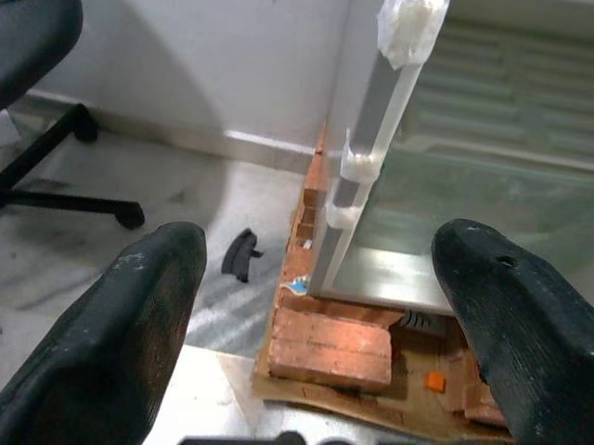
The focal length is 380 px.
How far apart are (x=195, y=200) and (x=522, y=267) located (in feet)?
2.930

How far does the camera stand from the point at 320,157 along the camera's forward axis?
78.4 centimetres

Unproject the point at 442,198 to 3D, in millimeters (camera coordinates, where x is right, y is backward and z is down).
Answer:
(190, -490, -35)

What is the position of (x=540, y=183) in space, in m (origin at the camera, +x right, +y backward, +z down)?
(0.284, -0.431, -0.050)

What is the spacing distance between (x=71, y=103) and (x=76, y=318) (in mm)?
1069

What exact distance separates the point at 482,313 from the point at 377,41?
20.2cm

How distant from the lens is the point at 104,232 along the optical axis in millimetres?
856

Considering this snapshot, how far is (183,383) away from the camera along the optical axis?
0.706 metres

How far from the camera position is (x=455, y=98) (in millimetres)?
425

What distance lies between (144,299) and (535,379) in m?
0.068

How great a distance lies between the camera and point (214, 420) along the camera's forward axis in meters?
0.677

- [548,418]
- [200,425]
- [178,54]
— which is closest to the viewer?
[548,418]

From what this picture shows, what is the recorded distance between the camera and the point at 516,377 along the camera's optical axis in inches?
2.67

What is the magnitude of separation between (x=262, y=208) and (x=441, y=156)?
575 mm

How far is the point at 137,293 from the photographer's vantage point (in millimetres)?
62

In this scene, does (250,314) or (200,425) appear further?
(250,314)

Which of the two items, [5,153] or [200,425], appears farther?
[5,153]

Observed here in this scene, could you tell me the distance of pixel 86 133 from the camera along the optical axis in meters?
0.943

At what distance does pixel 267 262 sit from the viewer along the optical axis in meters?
0.855

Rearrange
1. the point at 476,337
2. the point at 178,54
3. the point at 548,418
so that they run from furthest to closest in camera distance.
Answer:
the point at 178,54 > the point at 476,337 > the point at 548,418

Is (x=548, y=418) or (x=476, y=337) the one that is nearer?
(x=548, y=418)

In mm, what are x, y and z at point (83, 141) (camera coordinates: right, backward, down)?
(-557, -961, -220)

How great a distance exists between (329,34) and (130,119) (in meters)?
0.547
